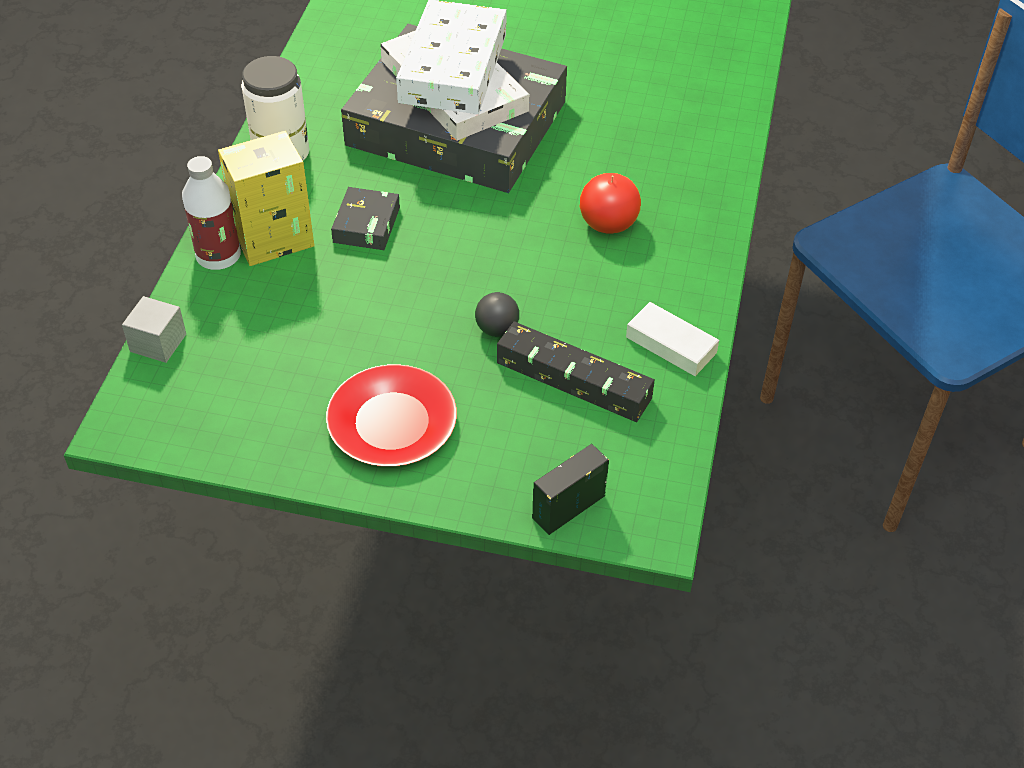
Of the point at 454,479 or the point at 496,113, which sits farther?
the point at 496,113

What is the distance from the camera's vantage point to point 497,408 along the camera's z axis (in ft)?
5.665

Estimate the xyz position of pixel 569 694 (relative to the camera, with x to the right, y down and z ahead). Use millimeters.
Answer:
(103, 554, 2515)

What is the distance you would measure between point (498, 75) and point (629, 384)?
54.3 cm

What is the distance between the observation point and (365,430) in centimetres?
169.7

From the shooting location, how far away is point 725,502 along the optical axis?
2787mm

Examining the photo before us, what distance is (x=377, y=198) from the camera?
1926 millimetres

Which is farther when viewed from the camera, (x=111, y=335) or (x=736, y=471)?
(x=111, y=335)

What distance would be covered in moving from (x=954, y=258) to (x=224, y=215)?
1.408 metres

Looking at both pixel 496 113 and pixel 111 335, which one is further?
pixel 111 335

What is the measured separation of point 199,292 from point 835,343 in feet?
5.403

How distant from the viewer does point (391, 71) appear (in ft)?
6.692

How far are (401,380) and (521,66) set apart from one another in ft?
1.881

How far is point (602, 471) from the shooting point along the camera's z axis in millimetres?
1597

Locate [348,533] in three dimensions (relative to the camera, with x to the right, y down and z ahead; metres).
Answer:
(-0.316, 0.289, 2.730)

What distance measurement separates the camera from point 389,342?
1794 mm

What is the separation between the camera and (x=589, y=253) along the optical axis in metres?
1.901

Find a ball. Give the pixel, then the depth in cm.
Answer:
(496,313), 176.0 cm
